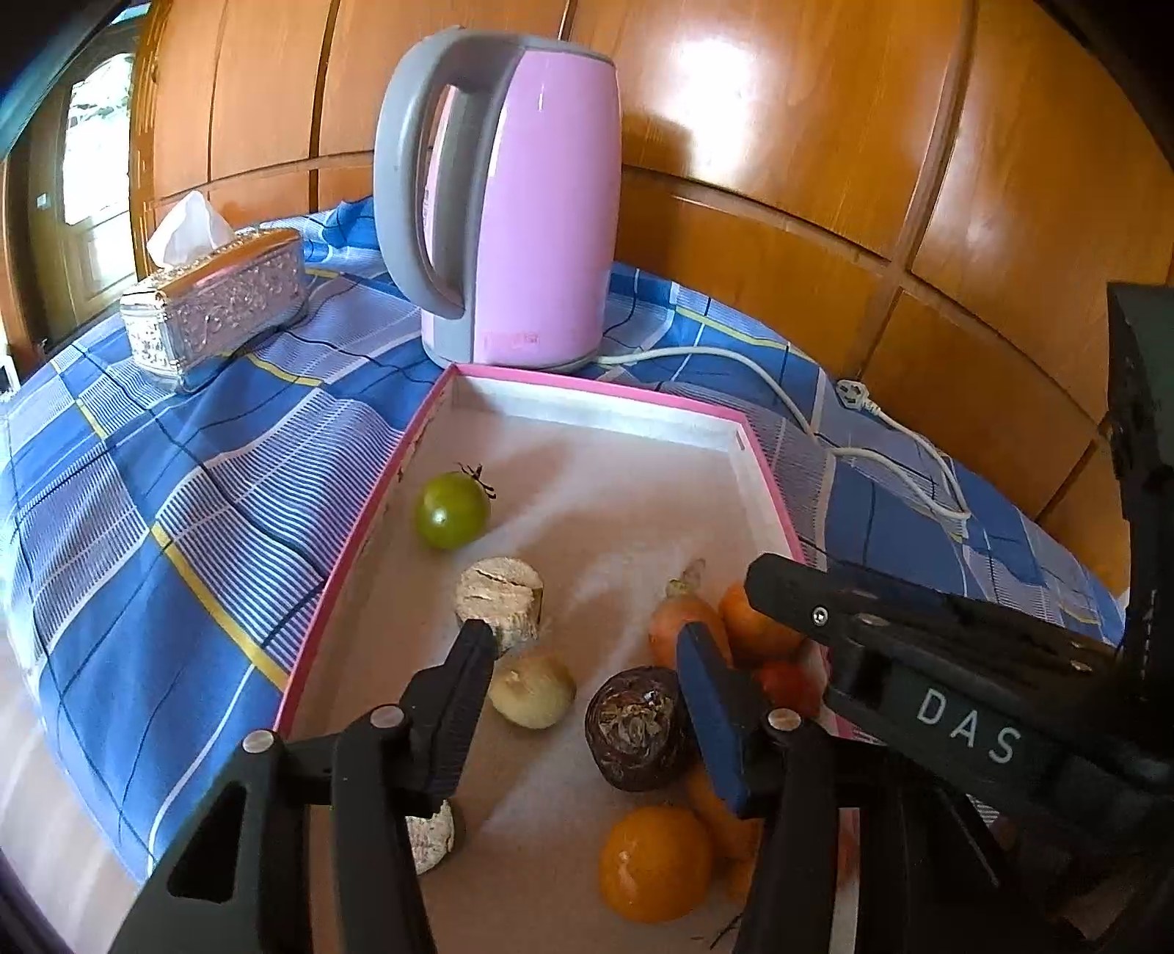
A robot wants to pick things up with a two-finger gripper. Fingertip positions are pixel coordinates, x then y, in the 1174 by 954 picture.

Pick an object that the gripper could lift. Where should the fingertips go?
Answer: [[409, 578], [491, 483]]

